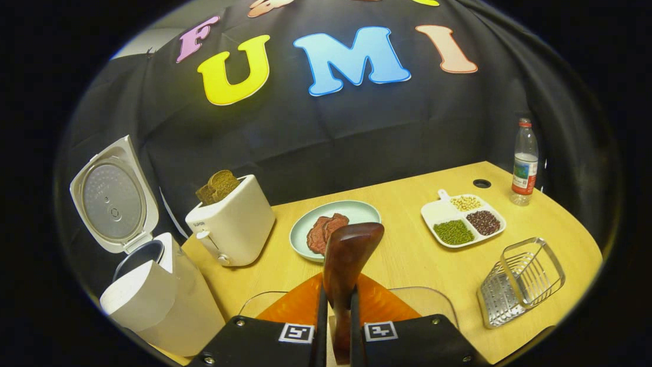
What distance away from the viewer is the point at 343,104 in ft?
1.83

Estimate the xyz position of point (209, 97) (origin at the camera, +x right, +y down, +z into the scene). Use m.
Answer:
(-0.460, -0.387, 0.563)

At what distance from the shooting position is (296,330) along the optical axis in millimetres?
59

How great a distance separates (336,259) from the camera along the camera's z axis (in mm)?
86

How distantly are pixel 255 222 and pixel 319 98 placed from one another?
18.21 inches

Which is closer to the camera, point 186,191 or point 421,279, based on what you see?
point 421,279

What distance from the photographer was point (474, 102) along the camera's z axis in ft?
1.54

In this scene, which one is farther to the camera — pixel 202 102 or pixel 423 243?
pixel 202 102

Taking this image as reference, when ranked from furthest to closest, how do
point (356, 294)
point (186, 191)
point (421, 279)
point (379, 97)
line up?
point (186, 191) → point (379, 97) → point (421, 279) → point (356, 294)

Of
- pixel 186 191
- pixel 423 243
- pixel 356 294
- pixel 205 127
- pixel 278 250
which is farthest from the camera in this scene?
pixel 186 191

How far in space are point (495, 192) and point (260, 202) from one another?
0.63 m

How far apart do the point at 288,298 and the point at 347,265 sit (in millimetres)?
49

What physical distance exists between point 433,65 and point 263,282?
0.87m

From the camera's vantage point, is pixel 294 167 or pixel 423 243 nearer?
pixel 423 243

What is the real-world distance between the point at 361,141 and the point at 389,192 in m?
0.21

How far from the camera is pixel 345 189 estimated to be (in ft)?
2.16

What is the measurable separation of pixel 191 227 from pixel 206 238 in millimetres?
49

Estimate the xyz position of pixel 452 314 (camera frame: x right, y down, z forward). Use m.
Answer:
(0.167, 0.196, 0.146)

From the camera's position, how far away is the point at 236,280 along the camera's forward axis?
337 mm

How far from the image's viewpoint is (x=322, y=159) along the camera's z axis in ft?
2.07

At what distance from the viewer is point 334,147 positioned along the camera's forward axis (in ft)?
2.01

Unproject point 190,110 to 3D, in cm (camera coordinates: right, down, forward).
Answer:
(-56.8, -35.6, 57.9)

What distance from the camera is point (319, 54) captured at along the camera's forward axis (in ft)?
1.64
